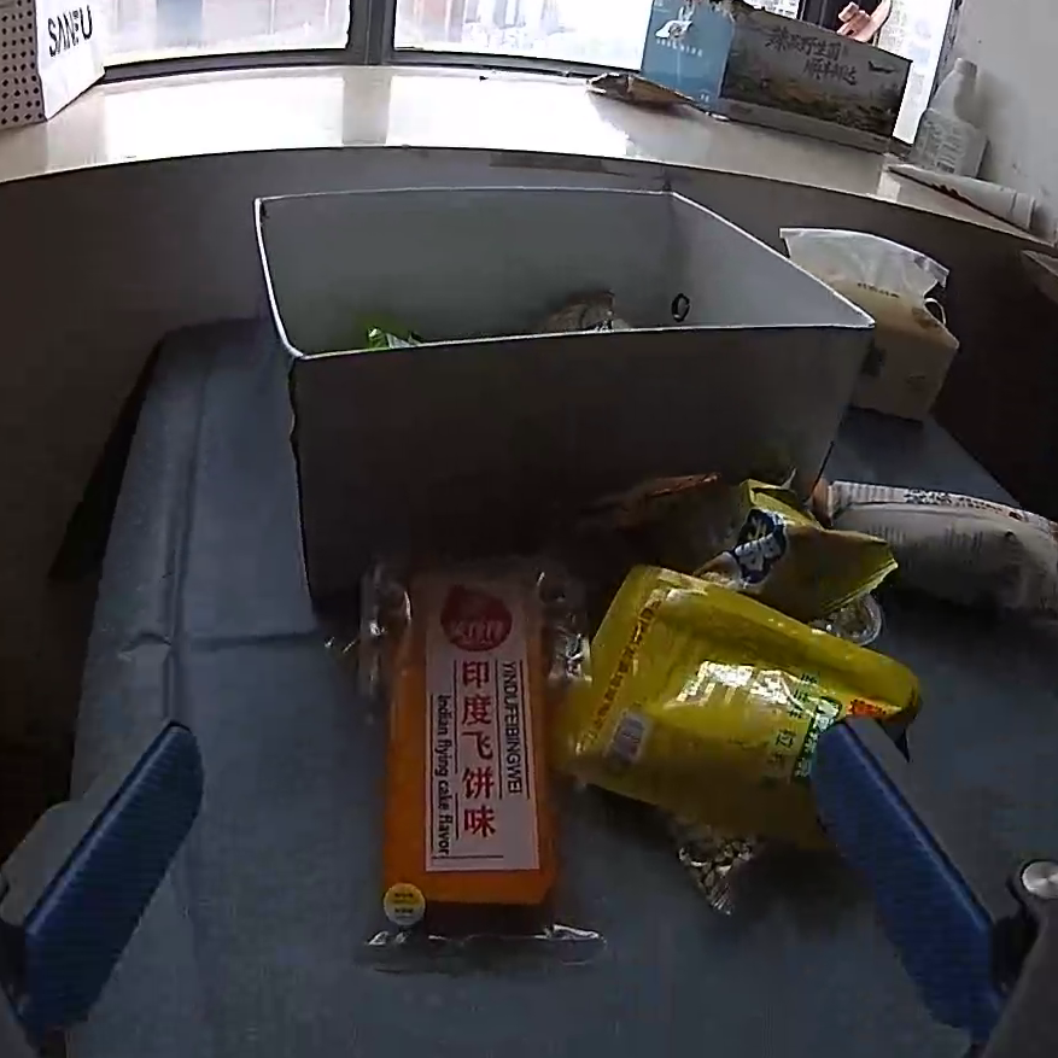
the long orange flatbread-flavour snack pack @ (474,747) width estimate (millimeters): 54
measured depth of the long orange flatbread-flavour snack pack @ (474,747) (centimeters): 24.1
